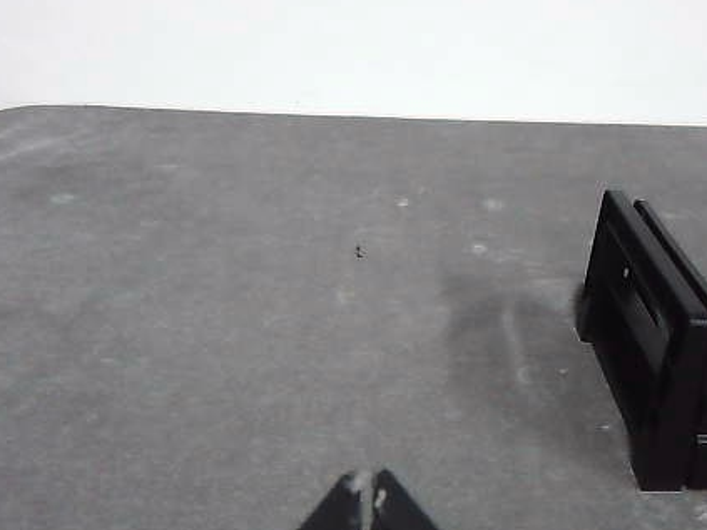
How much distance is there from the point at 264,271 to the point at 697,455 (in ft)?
0.84

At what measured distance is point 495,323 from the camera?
1.316 feet

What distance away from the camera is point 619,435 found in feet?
1.06

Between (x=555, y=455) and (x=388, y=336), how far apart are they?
0.363 ft

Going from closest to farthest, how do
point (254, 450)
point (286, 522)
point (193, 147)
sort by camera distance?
point (286, 522)
point (254, 450)
point (193, 147)

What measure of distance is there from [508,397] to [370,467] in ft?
0.26

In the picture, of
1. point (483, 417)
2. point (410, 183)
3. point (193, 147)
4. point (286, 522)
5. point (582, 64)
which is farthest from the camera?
point (582, 64)

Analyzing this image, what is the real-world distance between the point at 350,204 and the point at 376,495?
0.42 m

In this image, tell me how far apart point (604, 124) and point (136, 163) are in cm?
41.9

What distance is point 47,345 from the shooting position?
0.38 metres

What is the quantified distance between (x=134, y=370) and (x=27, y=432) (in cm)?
5.6

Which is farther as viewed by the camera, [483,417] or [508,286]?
[508,286]

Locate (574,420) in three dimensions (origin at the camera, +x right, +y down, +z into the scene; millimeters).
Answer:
(97, 69, 330)

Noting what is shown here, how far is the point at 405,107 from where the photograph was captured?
0.73 meters

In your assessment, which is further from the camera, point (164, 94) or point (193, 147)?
point (164, 94)

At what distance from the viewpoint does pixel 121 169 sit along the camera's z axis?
589 mm

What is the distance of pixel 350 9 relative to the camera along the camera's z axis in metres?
0.69

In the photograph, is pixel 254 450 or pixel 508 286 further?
pixel 508 286

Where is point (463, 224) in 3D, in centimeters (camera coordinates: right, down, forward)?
(7.4, -2.7, 51.2)

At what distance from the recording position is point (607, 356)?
36.3 cm

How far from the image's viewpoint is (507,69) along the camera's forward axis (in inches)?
27.76

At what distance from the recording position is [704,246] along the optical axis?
1.605 ft

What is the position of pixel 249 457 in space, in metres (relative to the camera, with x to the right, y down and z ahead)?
(-0.042, 0.079, 0.306)
